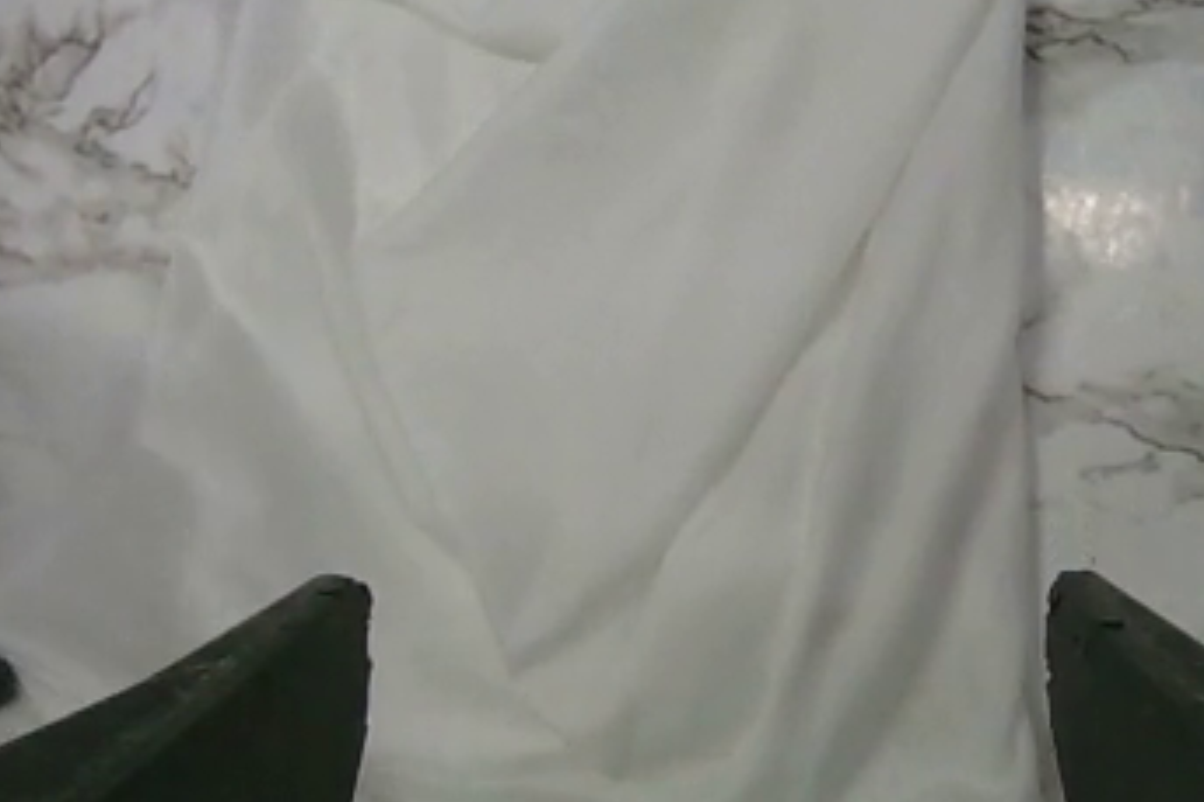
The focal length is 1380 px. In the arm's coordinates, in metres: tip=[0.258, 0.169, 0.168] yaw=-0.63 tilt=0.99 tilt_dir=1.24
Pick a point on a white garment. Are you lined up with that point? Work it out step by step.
White garment: at (596, 292)
Where the gripper would land if it went straight down: (1025, 550)
Error right in the image ≈ -0.097 m
Error up in the image ≈ 0.060 m
Image right, in the arm's axes = (cos(yaw), sin(yaw)) = (cos(-0.63), sin(-0.63)) = (0.808, -0.589)
Image up, in the arm's axes = (-sin(yaw), cos(yaw)) = (0.589, 0.808)
Move = error right * image right + error up * image up = -0.097 * (0.808, -0.589) + 0.060 * (0.589, 0.808) = (-0.043, 0.106) m
New position = tip + move = (0.258, 0.169) + (-0.043, 0.106) = (0.215, 0.275) m
Distance to move = sqrt((-0.043)^2 + 0.106^2) = 0.114 m
Lined up (within 0.02 m)? 0.114 >= 0.02, so no
